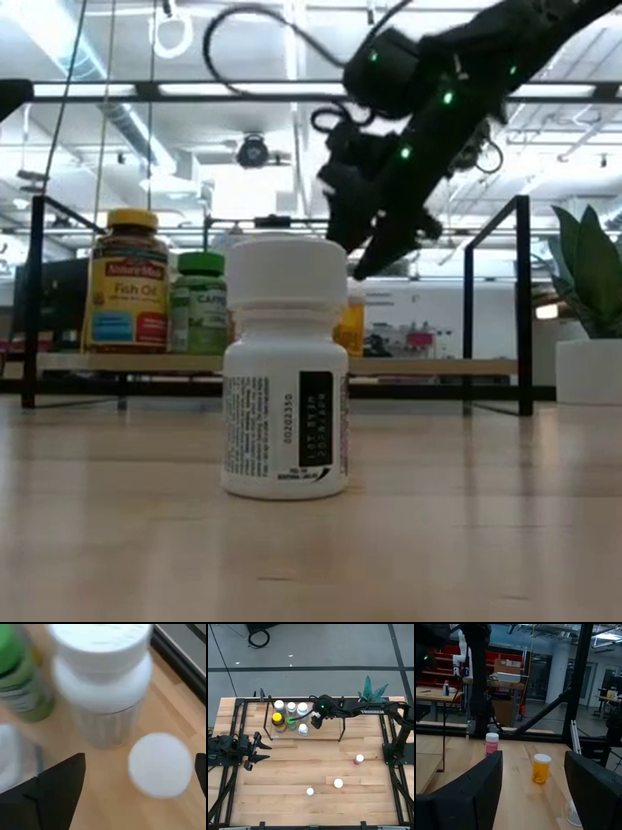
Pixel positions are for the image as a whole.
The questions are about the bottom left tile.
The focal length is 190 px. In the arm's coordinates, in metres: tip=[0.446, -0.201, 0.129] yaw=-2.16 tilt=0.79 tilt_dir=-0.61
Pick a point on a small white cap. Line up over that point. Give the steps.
Small white cap: at (159, 764)
Going straight down, the gripper lands at: (140, 766)
Gap right in the picture ≈ 0.013 m
Gap up in the picture ≈ 0.002 m
Picture right, in the arm's axes = (cos(yaw), sin(yaw)) = (cos(-2.16), sin(-2.16)) = (-0.556, -0.831)
Picture up, in the arm's axes = (-sin(yaw), cos(yaw)) = (0.831, -0.556)
Move = gap right × picture right + gap up × picture up = 0.013 × (-0.556, -0.831) + 0.002 × (0.831, -0.556) = (-0.006, -0.012) m
Target = tip + move = (0.446, -0.201) + (-0.006, -0.012) = (0.440, -0.213) m
Distance to move = √((-0.006)² + (-0.012)²) = 0.013 m
Lined up before moving (within 0.02 m)? 0.013 < 0.02, so yes
